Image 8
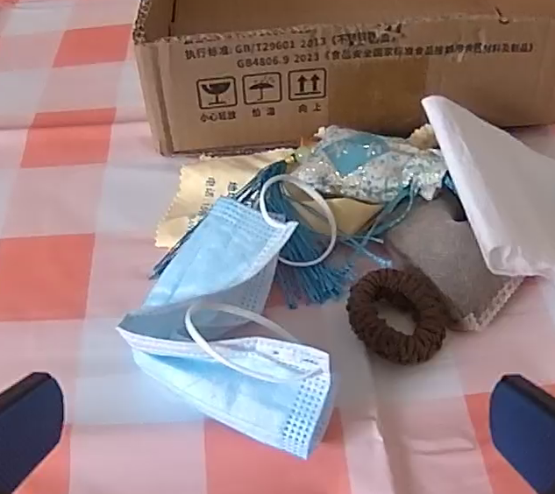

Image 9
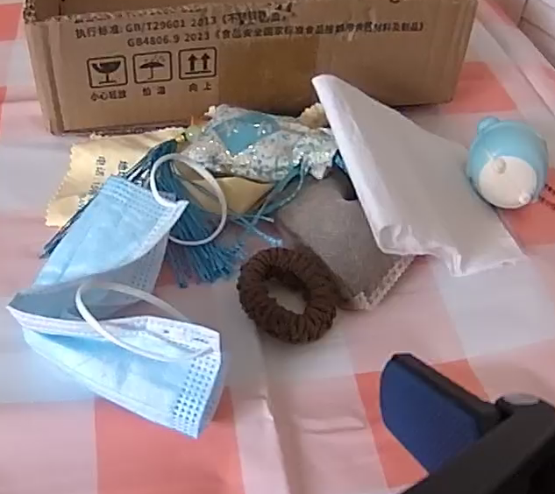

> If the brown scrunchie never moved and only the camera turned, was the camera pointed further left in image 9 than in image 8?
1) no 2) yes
1
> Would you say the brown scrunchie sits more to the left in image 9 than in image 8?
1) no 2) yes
2
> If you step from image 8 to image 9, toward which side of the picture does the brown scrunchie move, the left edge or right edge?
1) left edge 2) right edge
1
